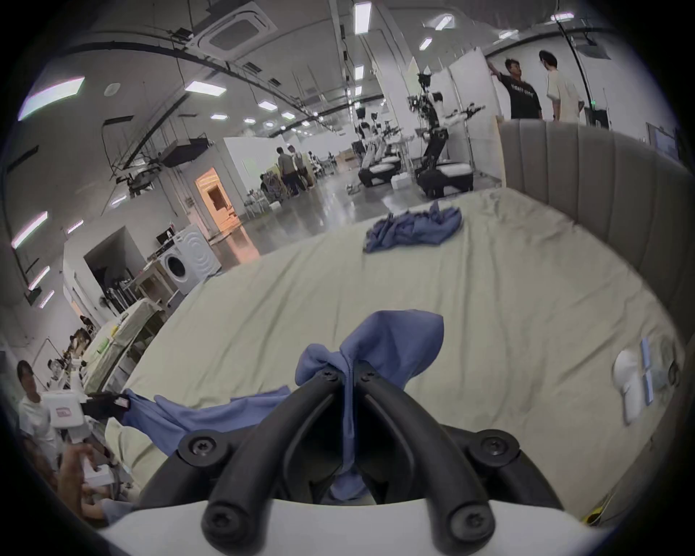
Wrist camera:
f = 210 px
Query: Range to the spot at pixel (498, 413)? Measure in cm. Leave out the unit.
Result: 20.0
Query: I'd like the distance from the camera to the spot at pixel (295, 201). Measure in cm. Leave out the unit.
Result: 541.2
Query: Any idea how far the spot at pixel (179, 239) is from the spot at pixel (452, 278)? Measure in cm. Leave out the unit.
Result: 304.7
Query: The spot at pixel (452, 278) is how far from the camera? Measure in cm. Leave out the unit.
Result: 45.9
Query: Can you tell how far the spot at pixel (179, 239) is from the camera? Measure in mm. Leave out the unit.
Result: 2122
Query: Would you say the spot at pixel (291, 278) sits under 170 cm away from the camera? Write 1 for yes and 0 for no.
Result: 1
